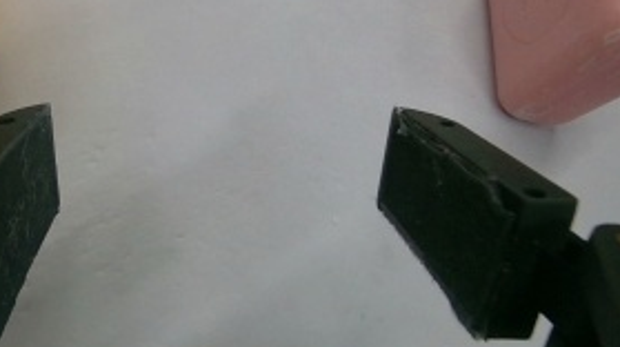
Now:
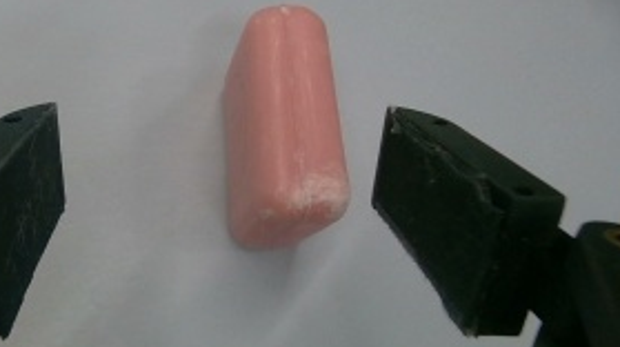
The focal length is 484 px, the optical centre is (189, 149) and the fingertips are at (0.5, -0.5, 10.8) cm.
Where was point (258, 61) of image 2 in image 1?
out of view
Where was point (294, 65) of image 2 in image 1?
out of view
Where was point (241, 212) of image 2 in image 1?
[525, 71]
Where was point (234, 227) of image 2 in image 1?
[503, 94]
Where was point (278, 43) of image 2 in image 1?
out of view
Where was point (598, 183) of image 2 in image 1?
out of view
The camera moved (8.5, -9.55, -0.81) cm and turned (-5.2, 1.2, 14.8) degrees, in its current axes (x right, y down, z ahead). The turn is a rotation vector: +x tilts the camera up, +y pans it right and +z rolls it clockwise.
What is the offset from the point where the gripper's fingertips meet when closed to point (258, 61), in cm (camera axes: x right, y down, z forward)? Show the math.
Match in image 1: out of view, so can't triangulate
Estimated depth ≈ 16.4 cm
Right of the camera = (x − centre x) × depth ÷ focal length = (258 − 189) × 16.4 ÷ 484 = 2.3 cm
Down from the camera = (y − centre y) × depth ÷ focal length = (61 − 149) × 16.4 ÷ 484 = -3.0 cm
From the fingertips = (right, down, depth) − fingertips = (2.3, -3.0, 16.4) − (0.5, -0.5, 10.8) = (1.8, -2.5, 5.6) cm
Between the fingers? no
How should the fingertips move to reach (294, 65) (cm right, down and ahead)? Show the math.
Match in image 1: out of view, so can't triangulate
Estimated depth ≈ 16.0 cm
Right of the camera = (x − centre x) × depth ÷ focal length = (294 − 189) × 16.0 ÷ 484 = 3.5 cm
Down from the camera = (y − centre y) × depth ÷ focal length = (65 − 149) × 16.0 ÷ 484 = -2.8 cm
From the fingertips = (right, down, depth) − fingertips = (3.5, -2.8, 16.0) − (0.5, -0.5, 10.8) = (3.0, -2.3, 5.2) cm
Between the fingers? no
